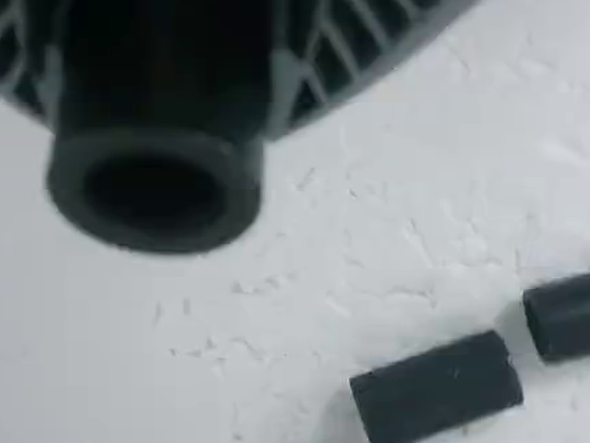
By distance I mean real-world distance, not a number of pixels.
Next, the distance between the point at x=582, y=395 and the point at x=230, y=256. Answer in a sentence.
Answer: The distance of the point at x=582, y=395 from the point at x=230, y=256 is about 15.9 cm.
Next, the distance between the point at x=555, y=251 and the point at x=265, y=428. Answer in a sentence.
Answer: The distance of the point at x=555, y=251 from the point at x=265, y=428 is about 14.4 cm.
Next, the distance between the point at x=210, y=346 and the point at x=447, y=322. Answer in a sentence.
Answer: The distance of the point at x=210, y=346 from the point at x=447, y=322 is about 10.3 cm.
